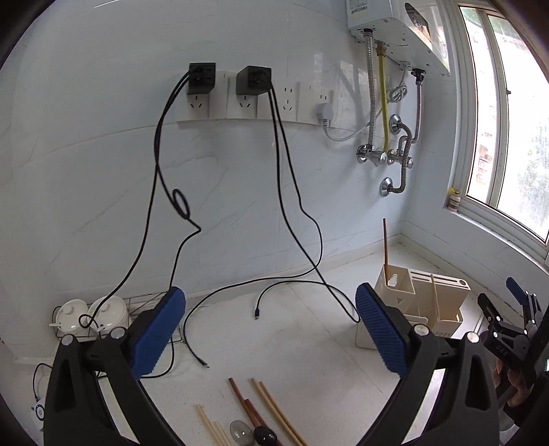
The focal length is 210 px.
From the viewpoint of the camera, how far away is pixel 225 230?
0.430m

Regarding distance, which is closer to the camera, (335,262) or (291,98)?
(291,98)

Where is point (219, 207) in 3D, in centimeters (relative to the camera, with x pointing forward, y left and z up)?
(40.2, 10.2, 4.5)

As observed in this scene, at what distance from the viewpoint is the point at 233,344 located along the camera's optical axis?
0.377 meters

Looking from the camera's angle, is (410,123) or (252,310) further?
(410,123)

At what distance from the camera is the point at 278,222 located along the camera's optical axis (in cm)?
47.9

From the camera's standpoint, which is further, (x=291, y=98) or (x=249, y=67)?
(x=291, y=98)

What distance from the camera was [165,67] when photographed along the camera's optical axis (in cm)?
23.9

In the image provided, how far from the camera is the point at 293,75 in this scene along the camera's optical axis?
0.336 metres

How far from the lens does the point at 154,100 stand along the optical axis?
0.261 meters

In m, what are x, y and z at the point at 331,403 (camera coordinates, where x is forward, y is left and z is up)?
(0.258, -0.102, -0.298)

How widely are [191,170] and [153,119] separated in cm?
12.0

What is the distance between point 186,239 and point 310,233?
30.4 centimetres

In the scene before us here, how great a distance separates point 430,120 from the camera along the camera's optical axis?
54.3 cm

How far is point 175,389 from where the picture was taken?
10.45 inches

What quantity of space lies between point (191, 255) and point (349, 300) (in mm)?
401

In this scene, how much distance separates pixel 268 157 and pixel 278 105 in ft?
0.353
